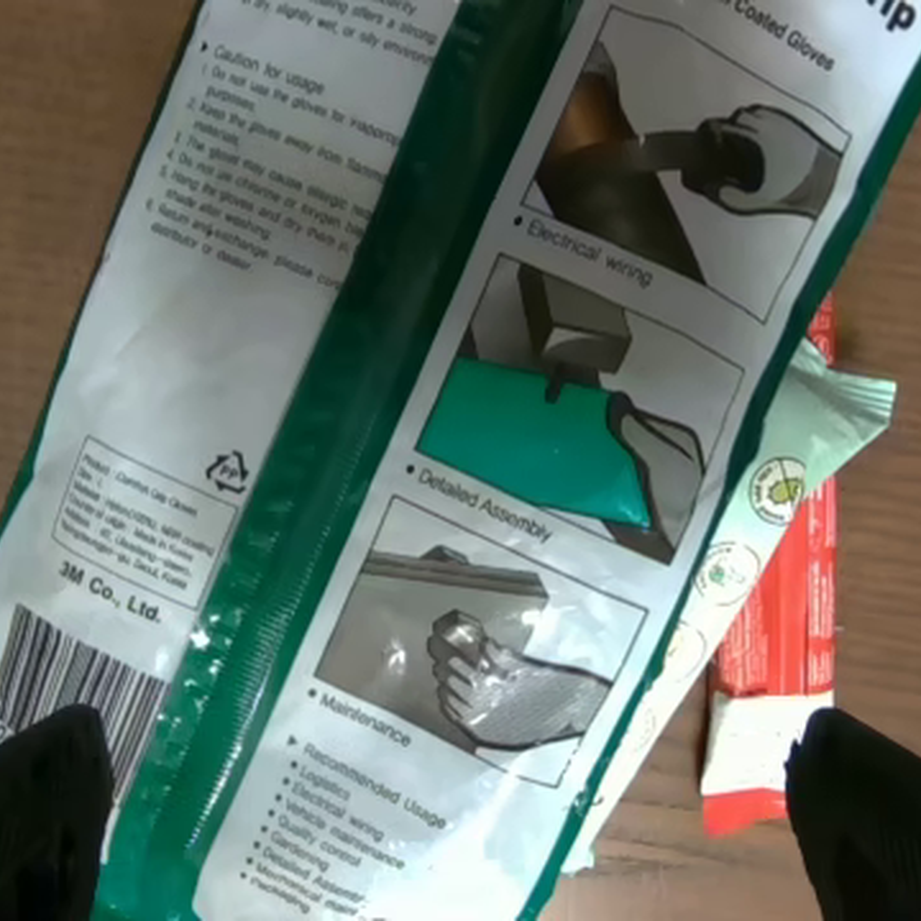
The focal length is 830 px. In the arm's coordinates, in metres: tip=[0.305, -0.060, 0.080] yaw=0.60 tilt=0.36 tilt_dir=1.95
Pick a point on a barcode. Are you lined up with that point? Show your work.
Barcode: at (55, 674)
Where the gripper would land: (413, 613)
Error right in the picture ≈ -0.071 m
Error up in the picture ≈ -0.017 m
Picture right, in the arm's axes = (cos(yaw), sin(yaw)) = (cos(0.60), sin(0.60)) = (0.825, 0.565)
Picture up, in the arm's axes = (-sin(yaw), cos(yaw)) = (-0.565, 0.825)
Move = error right · picture right + error up · picture up = -0.071 · (0.825, 0.565) + (-0.017) · (-0.565, 0.825) = (-0.049, -0.054) m
Target = tip + move = (0.305, -0.060) + (-0.049, -0.054) = (0.256, -0.114) m
Distance to move = √((-0.049)² + (-0.054)²) = 0.073 m
Lined up (within 0.02 m)? 0.073 ≥ 0.02, so no
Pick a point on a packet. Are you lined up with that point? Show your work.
Packet: at (832, 408)
Where the gripper would land: (413, 613)
Error right in the picture ≈ 0.082 m
Error up in the picture ≈ 0.037 m
Picture right, in the arm's axes = (cos(yaw), sin(yaw)) = (cos(0.60), sin(0.60)) = (0.825, 0.565)
Picture up, in the arm's axes = (-sin(yaw), cos(yaw)) = (-0.565, 0.825)
Move = error right · picture right + error up · picture up = 0.082 · (0.825, 0.565) + 0.037 · (-0.565, 0.825) = (0.047, 0.077) m
Target = tip + move = (0.305, -0.060) + (0.047, 0.077) = (0.352, 0.017) m
Distance to move = √(0.047² + 0.077²) = 0.090 m
Lined up (within 0.02 m)? 0.090 ≥ 0.02, so no
